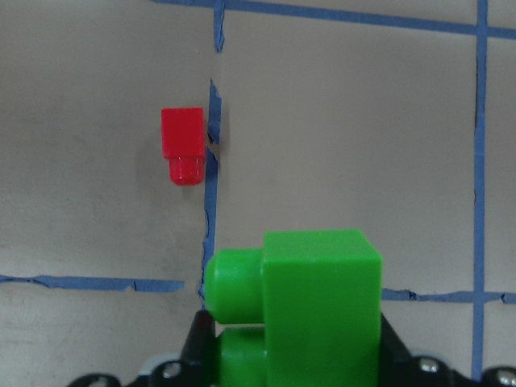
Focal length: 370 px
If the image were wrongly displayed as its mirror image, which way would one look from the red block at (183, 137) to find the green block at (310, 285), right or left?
left
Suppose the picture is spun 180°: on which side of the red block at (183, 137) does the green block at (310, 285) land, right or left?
left
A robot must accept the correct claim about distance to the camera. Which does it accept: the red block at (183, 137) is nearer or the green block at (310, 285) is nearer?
the green block is nearer
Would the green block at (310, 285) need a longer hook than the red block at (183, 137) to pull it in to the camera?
no
